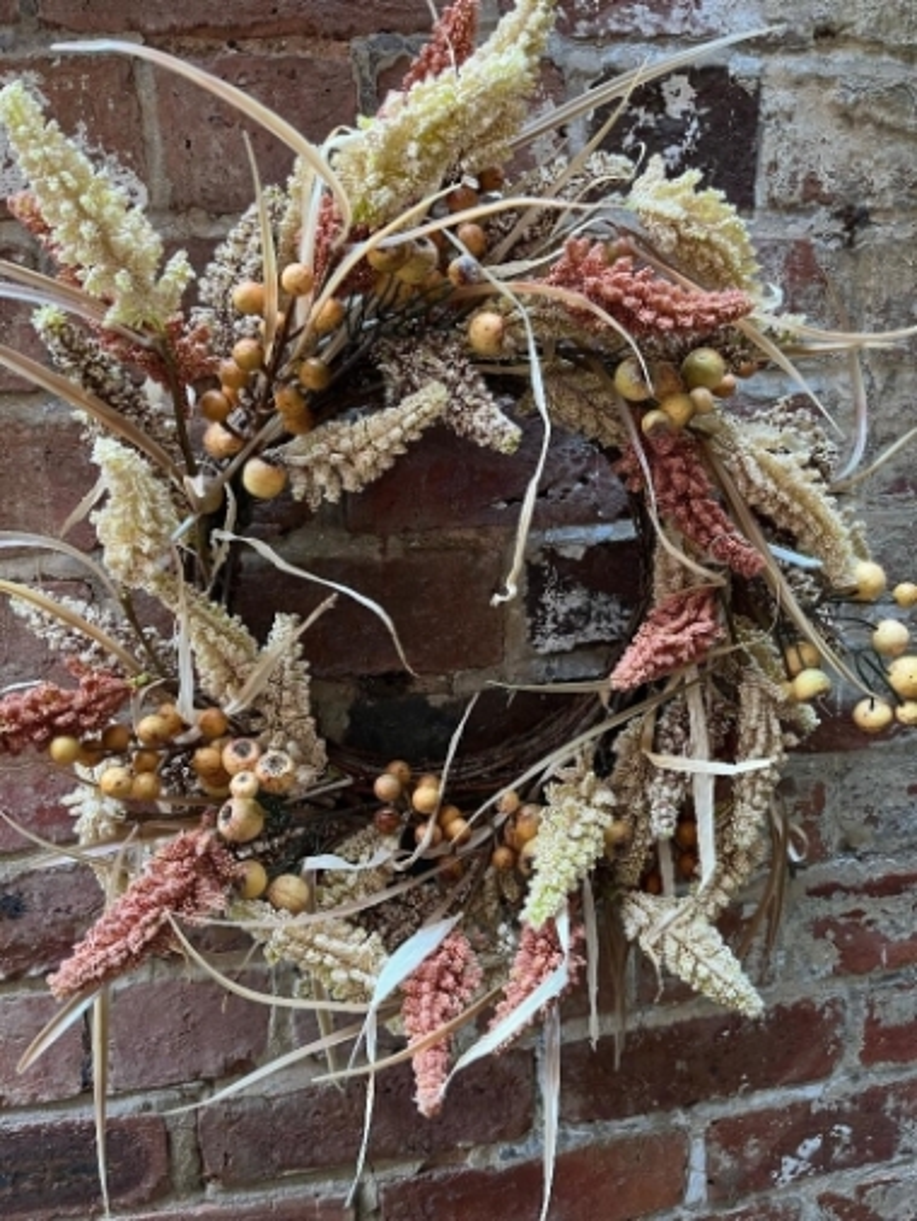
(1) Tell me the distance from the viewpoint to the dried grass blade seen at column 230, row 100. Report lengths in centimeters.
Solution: 86.5
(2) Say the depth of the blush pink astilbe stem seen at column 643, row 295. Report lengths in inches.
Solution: 35.3
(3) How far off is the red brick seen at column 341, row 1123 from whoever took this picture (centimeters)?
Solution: 117.4
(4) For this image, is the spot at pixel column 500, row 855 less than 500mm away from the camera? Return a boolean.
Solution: False
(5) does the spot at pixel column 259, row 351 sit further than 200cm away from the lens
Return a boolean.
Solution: False
